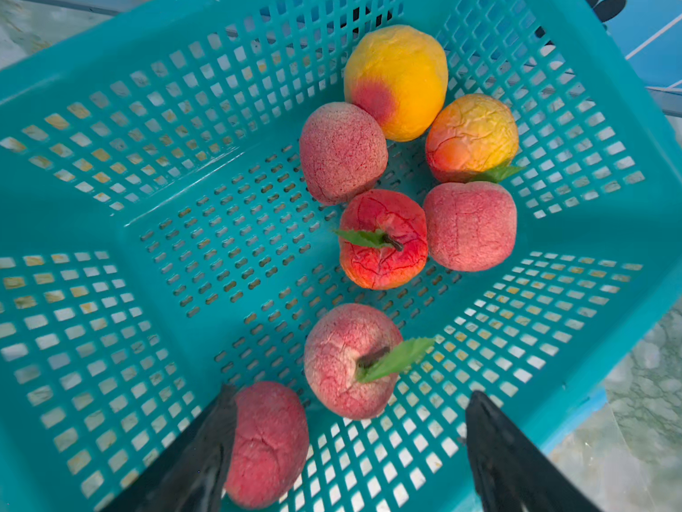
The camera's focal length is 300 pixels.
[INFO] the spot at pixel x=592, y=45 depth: 7 inches
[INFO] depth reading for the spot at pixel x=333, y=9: 8 inches
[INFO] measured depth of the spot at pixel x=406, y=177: 10 inches
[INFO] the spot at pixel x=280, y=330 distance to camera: 9 inches
